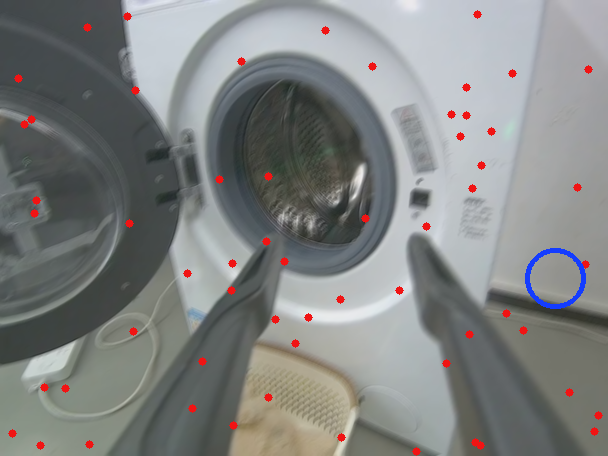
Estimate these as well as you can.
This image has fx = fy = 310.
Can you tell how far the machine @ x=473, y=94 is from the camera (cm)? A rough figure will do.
30 cm
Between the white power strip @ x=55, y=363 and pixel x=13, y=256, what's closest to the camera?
Pixel x=13, y=256
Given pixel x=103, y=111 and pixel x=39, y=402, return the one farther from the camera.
Pixel x=39, y=402
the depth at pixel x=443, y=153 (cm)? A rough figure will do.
34 cm
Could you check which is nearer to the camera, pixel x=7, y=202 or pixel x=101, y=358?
Pixel x=7, y=202
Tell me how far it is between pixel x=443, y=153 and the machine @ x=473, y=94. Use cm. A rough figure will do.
7 cm
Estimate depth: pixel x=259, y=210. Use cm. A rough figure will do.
63 cm
